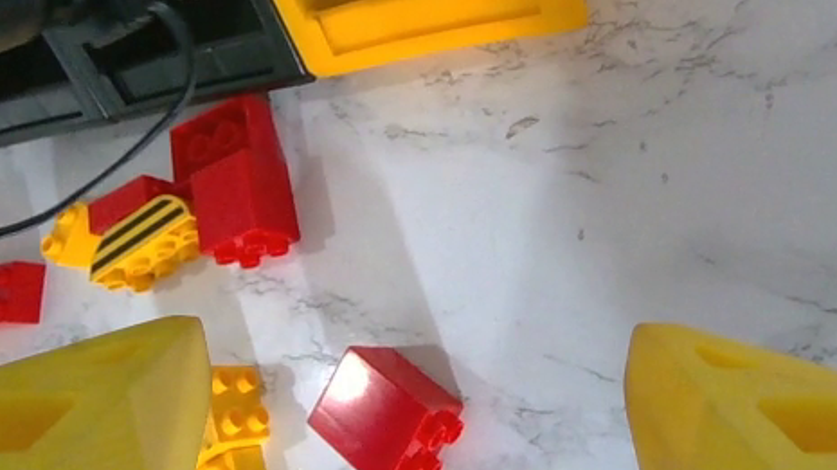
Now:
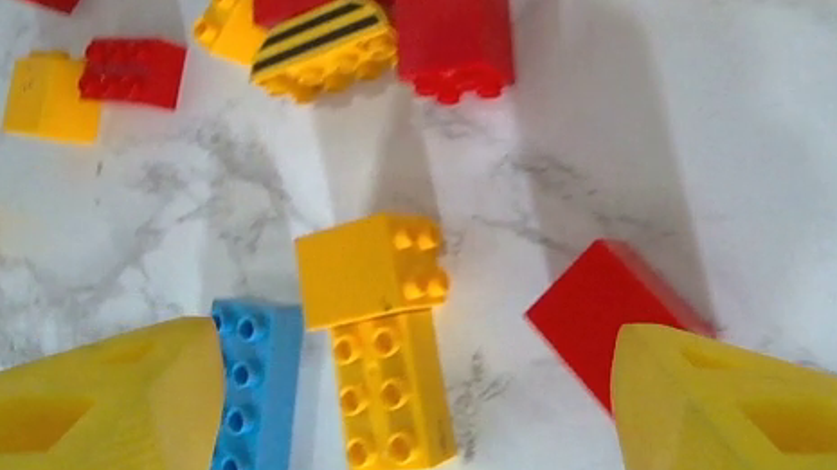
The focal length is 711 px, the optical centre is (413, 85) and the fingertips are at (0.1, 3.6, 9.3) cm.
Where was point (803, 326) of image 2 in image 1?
[517, 381]
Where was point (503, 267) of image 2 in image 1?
[306, 392]
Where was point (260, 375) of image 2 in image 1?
out of view
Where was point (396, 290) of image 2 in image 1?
[215, 428]
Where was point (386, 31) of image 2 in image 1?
[190, 217]
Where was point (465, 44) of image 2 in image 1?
[246, 215]
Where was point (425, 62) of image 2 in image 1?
[220, 235]
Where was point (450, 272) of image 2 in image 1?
[268, 407]
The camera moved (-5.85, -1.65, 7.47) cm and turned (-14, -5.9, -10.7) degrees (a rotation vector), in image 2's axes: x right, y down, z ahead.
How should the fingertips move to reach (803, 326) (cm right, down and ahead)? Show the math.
Same point in image 1: (517, 381)
Lens distortion: small
Corrected for the turn = (517, 381) rotated by (14, 5.9, 10.7) degrees = (544, 216)
Parallax in x = 544 - 803 = -259 px
Pixels from centre = 544 - 413 = 131 px
Depth = (focal length × move right - pixels from centre × move ahead) / parallax = (711 × (-5.85) - 131 × 7.47) / (-259) = (-4159.35 - 978.57) / (-259) = -5137.92 / (-259) = 19.8 cm
Right of the camera ≈ 11.0 cm
Down from the camera ≈ 6.8 cm
From the fingertips = (right, down, depth) - fingertips = (11.0, 6.8, 19.8) - (0.1, 3.6, 9.3) = (10.9, 3.2, 10.5) cm
Would closing now pinch that exact spot? no
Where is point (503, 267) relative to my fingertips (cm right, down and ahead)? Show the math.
Same point in image 1: (306, 392)
Lens distortion: small
Corrected for the turn = (306, 392) rotated by (14, 5.9, 10.7) degrees = (349, 184)
Parallax in x = 349 - 503 = -154 px
Pixels from centre = 349 - 413 = -64 px
Depth = (focal length × move right - pixels from centre × move ahead) / parallax = (711 × (-5.85) - (-64) × 7.47) / (-154) = (-4159.35 - (-478.08)) / (-154) = -3681.27 / (-154) = 23.9 cm
Right of the camera = (x - centre x) × depth / focal length = (503 - 413) × 23.9 / 711 = 3.0 cm
Down from the camera = (y - centre y) × depth / focal length = (267 - 85) × 23.9 / 711 = 6.1 cm
From the fingertips = (right, down, depth) - fingertips = (3.0, 6.1, 23.9) - (0.1, 3.6, 9.3) = (2.9, 2.5, 14.6) cm
Would closing now pinch that exact spot? no
